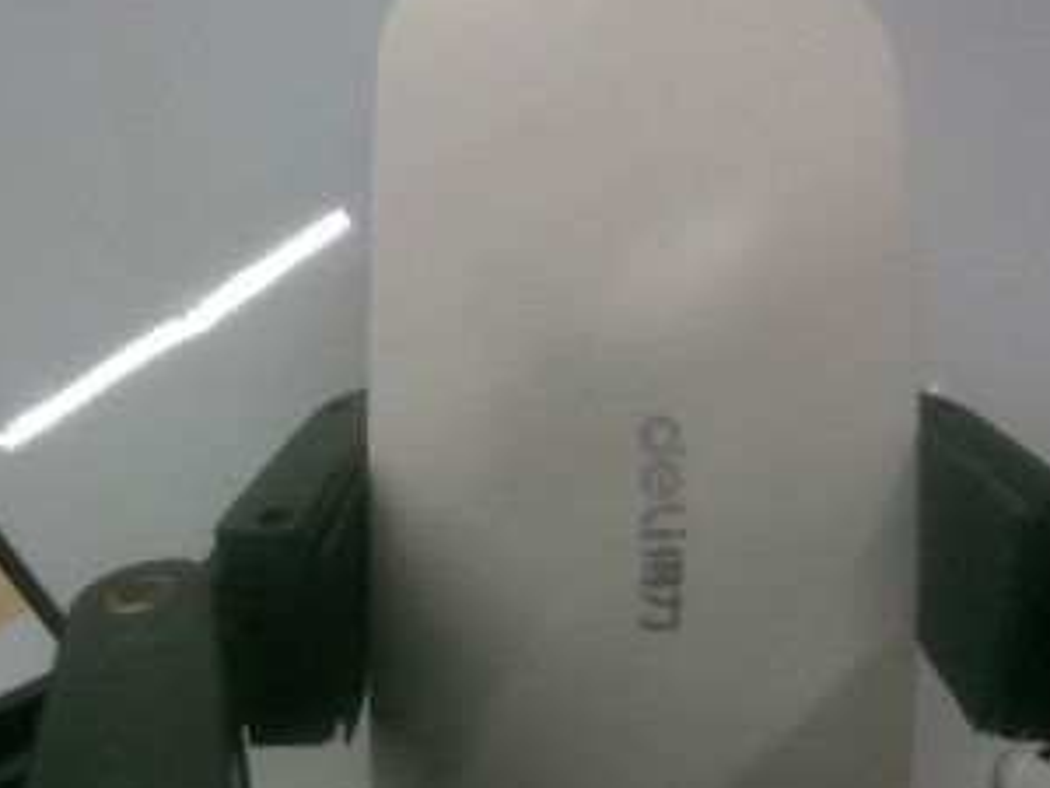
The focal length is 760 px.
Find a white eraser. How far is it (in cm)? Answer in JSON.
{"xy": [645, 320], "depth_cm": 8.5}
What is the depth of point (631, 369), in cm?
8.4
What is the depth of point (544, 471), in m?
0.08
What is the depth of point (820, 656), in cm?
8.6
